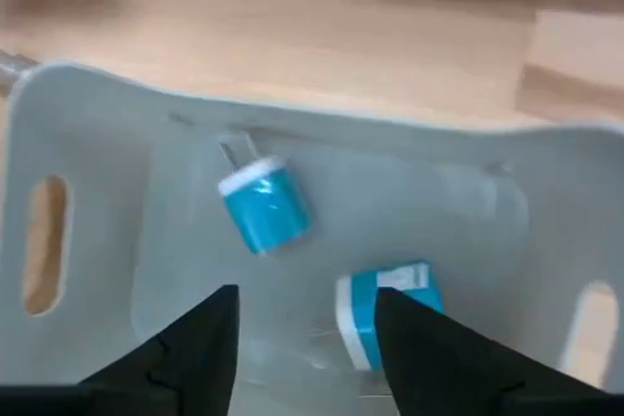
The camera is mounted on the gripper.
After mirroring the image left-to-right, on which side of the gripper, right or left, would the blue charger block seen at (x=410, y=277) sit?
Left
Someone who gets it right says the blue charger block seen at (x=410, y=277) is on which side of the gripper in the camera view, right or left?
Right
